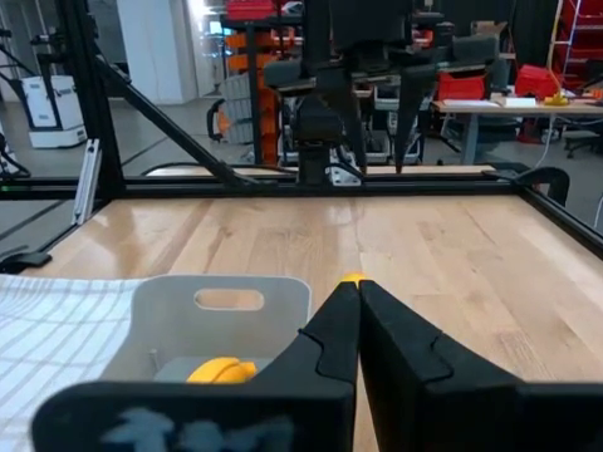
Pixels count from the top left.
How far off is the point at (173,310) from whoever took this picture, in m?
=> Approximately 0.340 m.
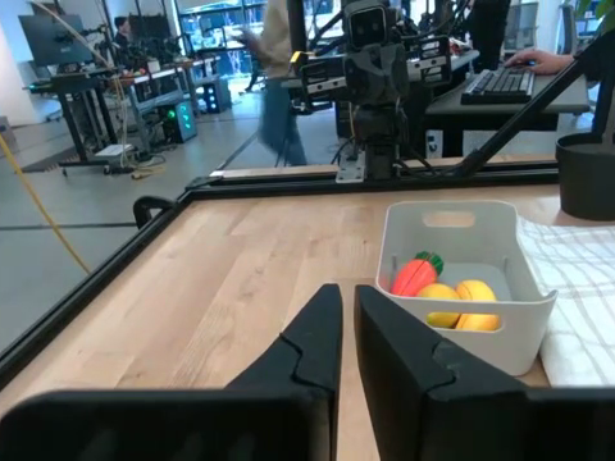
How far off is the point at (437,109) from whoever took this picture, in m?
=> Approximately 1.008 m.
